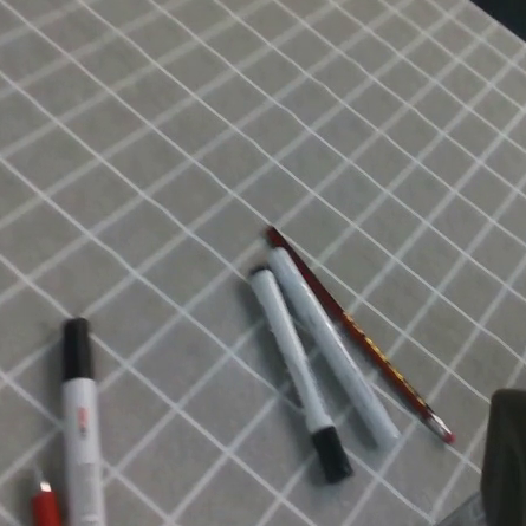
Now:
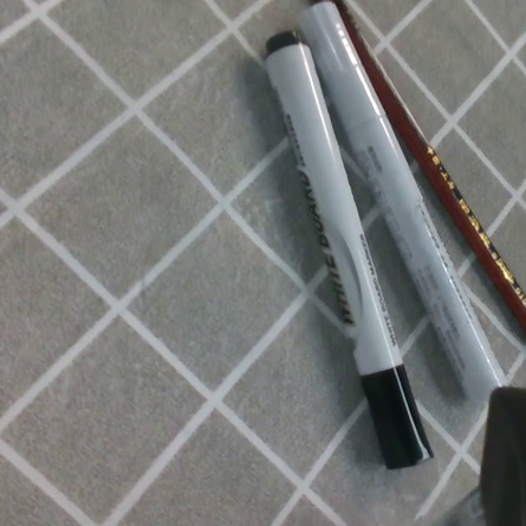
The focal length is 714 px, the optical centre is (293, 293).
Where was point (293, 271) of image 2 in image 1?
[270, 383]
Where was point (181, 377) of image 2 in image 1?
[210, 441]
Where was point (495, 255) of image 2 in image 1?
[391, 366]
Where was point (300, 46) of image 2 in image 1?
[267, 271]
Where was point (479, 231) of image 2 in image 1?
[380, 354]
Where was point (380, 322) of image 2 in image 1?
[318, 403]
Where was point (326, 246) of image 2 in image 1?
[286, 368]
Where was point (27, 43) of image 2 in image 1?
[130, 288]
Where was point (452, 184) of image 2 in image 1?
[361, 331]
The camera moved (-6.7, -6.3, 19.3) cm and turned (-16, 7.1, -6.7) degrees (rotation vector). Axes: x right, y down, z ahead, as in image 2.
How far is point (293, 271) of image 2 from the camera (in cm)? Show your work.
Match in image 1: (270, 383)
Lens distortion: small
Corrected for the turn = (270, 383) rotated by (16, -7.1, 6.7) degrees = (181, 174)
Parallax in x = 181 - 293 = -112 px
Pixels from centre = 181 - 293 = -112 px
Depth = (focal length * move right - pixels from centre * move ahead) / parallax = (714 * (-6.7) - (-112) * 19.3) / (-112) = (-4783.8 - (-2161.6)) / (-112) = -2622.2 / (-112) = 23.4 cm
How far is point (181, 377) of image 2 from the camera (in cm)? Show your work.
Match in image 1: (210, 441)
Lens distortion: small
Corrected for the turn = (210, 441) rotated by (16, -7.1, 6.7) degrees = (115, 225)
Parallax in y = 225 - 377 = -152 px
Pixels from centre = 225 - 293 = -68 px
Depth = (focal length * move down - pixels from centre * move ahead) / parallax = (714 * (-6.3) - (-68) * 19.3) / (-152) = (-4498.2 - (-1312.4)) / (-152) = -3185.8 / (-152) = 21.0 cm
